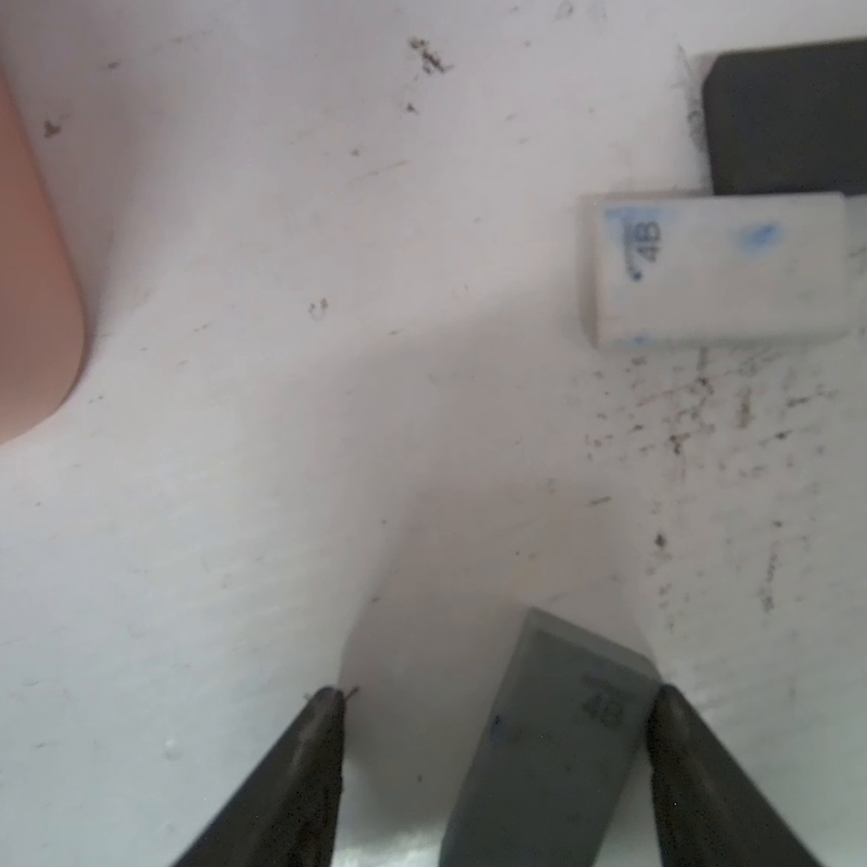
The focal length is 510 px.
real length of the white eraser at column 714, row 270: 1.8in
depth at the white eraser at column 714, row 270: 3.6in
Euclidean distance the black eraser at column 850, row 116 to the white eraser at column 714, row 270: 1.4in
